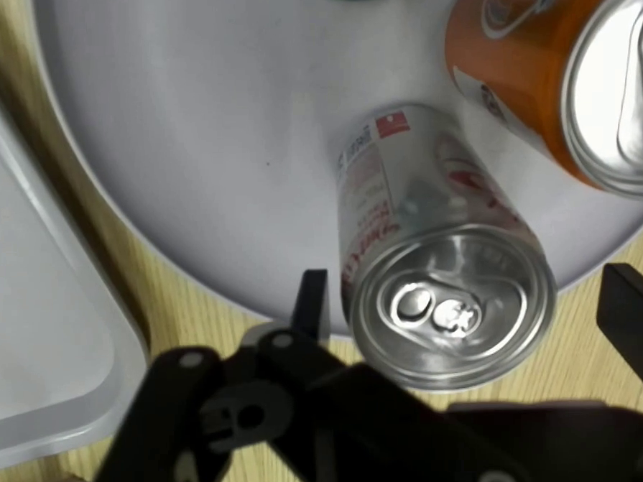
**Which one is less deep in the scene, the round gray plate @ (x=210, y=143) or the surface at (x=511, y=252)?**
The surface at (x=511, y=252)

**Which one is less deep in the scene, the surface at (x=509, y=441) or the surface at (x=362, y=140)?**
The surface at (x=509, y=441)

**Which one is less deep in the scene, the surface at (x=478, y=215) or the surface at (x=269, y=39)?**
The surface at (x=478, y=215)

**Which one is less deep in the scene, the surface at (x=478, y=450) or the orange can @ (x=528, y=70)?**
The surface at (x=478, y=450)

